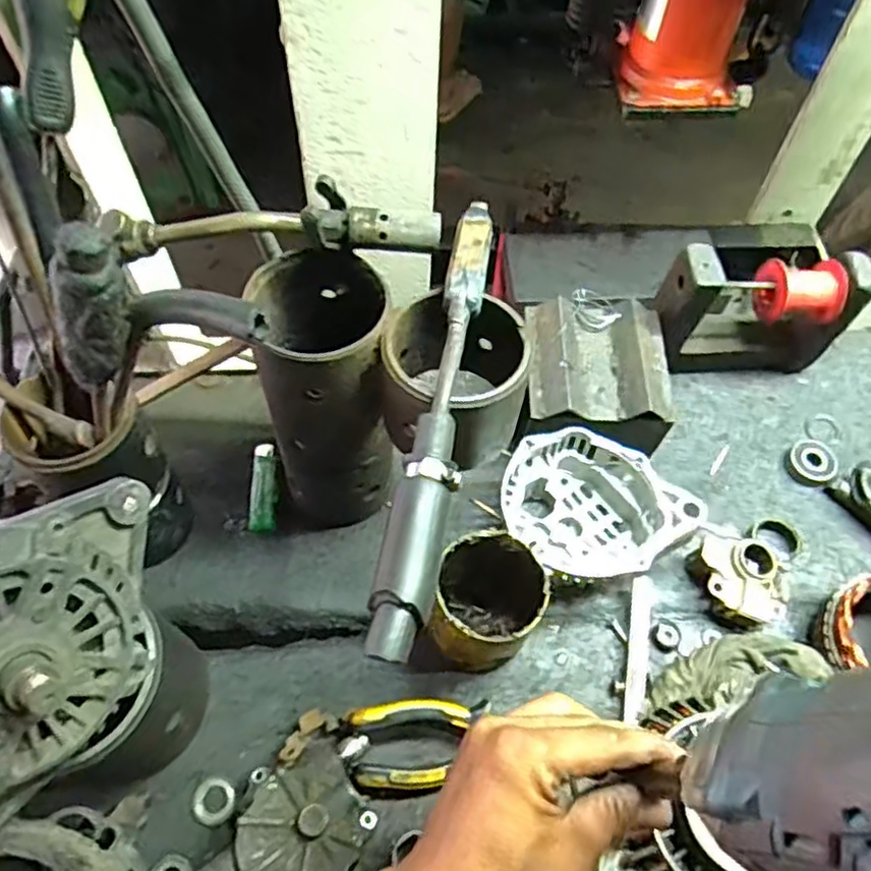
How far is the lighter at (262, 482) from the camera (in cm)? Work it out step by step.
Edges: (267, 443), (260, 533)
Physical span across the line of sight ≈ 7.8 cm
Apparent span = sqrt((267 - 260)^2 + (533 - 443)^2) = 90 px
Focal length ≈ 690 px
Depth = focal length * physical span / apparent span = 690 * 7.8 / 90 = 59.8 cm
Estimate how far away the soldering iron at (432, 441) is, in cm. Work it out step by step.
Edges: (487, 202), (388, 662)
Physical span across the line of sight ≈ 25.0 cm
Apparent span = sqrt((487 - 388)^2 + (662 - 202)^2) = 471 px
Depth = focal length * physical span / apparent span = 690 * 25.0 / 471 = 36.6 cm
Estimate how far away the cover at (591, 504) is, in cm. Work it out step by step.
Edges: (499, 505), (706, 505)
Physical span across the line of sight ≈ 16.5 cm
Apparent span = 706 - 499 = 207 px
Depth = focal length * physical span / apparent span = 690 * 16.5 / 207 = 55.0 cm
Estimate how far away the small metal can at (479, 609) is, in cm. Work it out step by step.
Edges: (485, 529), (485, 671)
Physical span across the line of sight ≈ 10.2 cm
Apparent span = 671 - 529 = 142 px
Depth = focal length * physical span / apparent span = 690 * 10.2 / 142 = 49.6 cm
